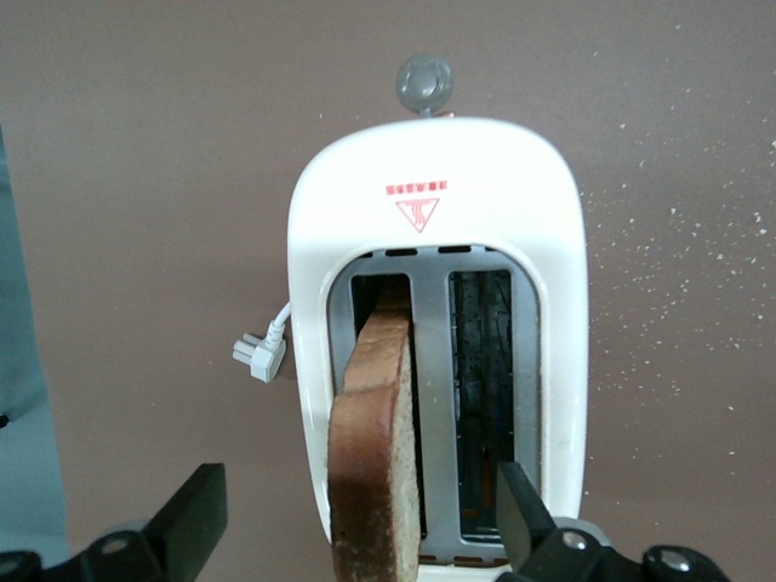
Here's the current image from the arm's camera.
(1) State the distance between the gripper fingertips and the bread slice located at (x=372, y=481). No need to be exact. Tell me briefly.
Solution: Something like 3 cm.
